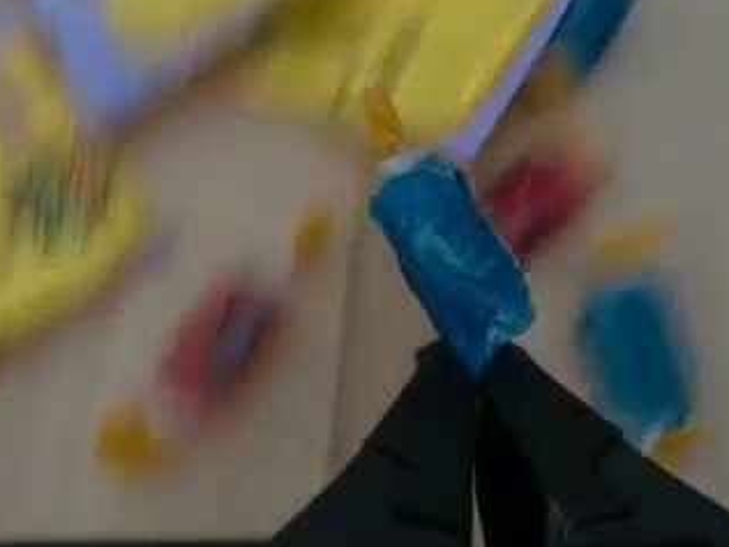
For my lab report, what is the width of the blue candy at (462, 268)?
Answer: 0.014 metres.
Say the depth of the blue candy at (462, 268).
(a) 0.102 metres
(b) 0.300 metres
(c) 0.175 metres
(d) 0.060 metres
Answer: a
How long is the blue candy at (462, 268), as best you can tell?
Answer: 0.031 metres.
